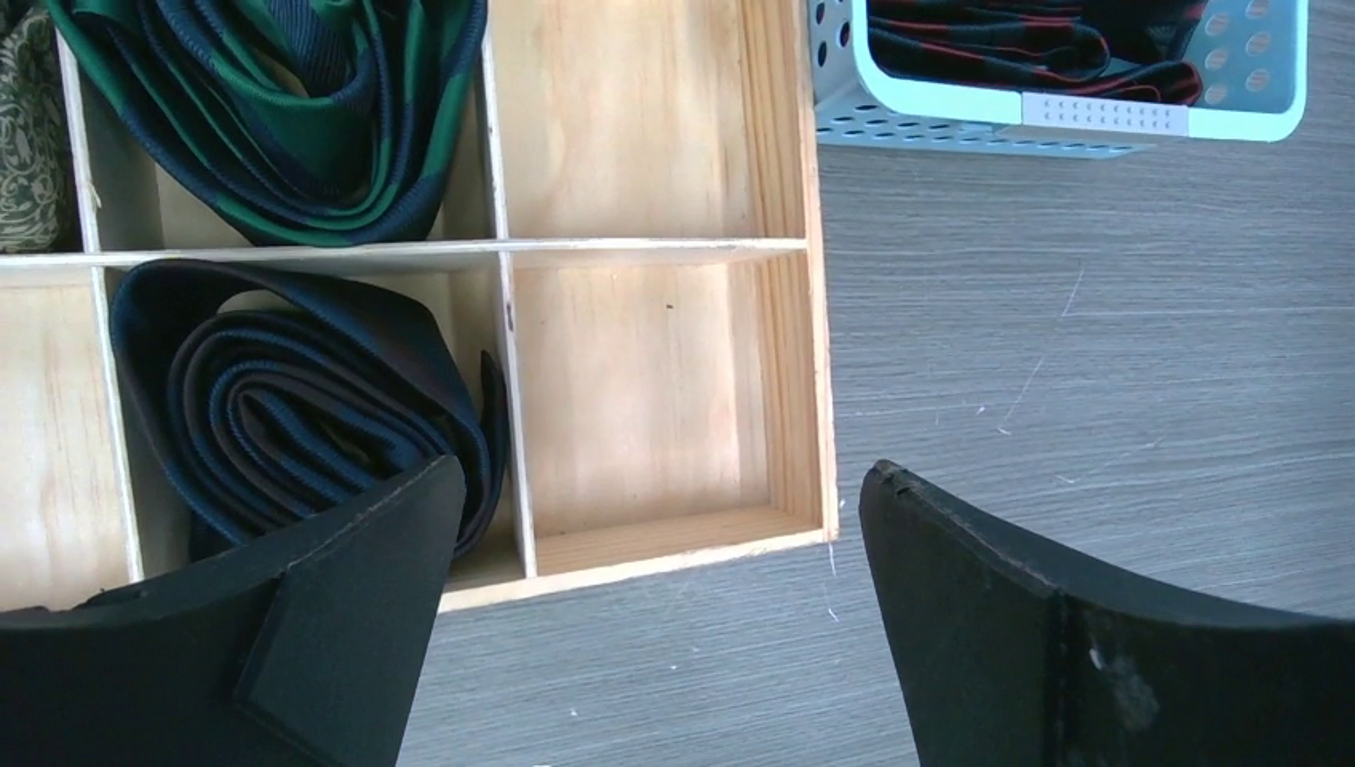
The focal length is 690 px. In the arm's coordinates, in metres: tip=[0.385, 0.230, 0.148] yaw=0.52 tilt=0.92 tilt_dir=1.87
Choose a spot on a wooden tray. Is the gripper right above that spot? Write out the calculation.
Wooden tray: pixel (636, 419)
Going straight down, the gripper lands at: (568, 443)
Error right in the image: about 0.028 m
Error up in the image: about 0.008 m
Image right, in the arm's axes = (cos(yaw), sin(yaw)) = (cos(0.52), sin(0.52)) = (0.868, 0.497)
Image up, in the arm's axes = (-sin(yaw), cos(yaw)) = (-0.497, 0.868)
Move = error right * image right + error up * image up = 0.028 * (0.868, 0.497) + 0.008 * (-0.497, 0.868) = (0.020, 0.021) m
Goal = tip + move = (0.385, 0.230) + (0.020, 0.021) = (0.405, 0.251) m
Distance to move = sqrt(0.020^2 + 0.021^2) = 0.029 m
Lined up (within 0.02 m)? 0.029 >= 0.02, so no
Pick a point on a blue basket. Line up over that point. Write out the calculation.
Blue basket: pixel (1267, 80)
Going straight down, the gripper lands at: (568, 443)
Error right in the image: about 0.272 m
Error up in the image: about 0.146 m
Image right, in the arm's axes = (cos(yaw), sin(yaw)) = (cos(0.52), sin(0.52)) = (0.868, 0.497)
Image up, in the arm's axes = (-sin(yaw), cos(yaw)) = (-0.497, 0.868)
Move = error right * image right + error up * image up = 0.272 * (0.868, 0.497) + 0.146 * (-0.497, 0.868) = (0.164, 0.262) m
Goal = tip + move = (0.385, 0.230) + (0.164, 0.262) = (0.549, 0.492) m
Distance to move = sqrt(0.164^2 + 0.262^2) = 0.309 m
Lined up to begin with (within 0.02 m)? 0.309 >= 0.02, so no
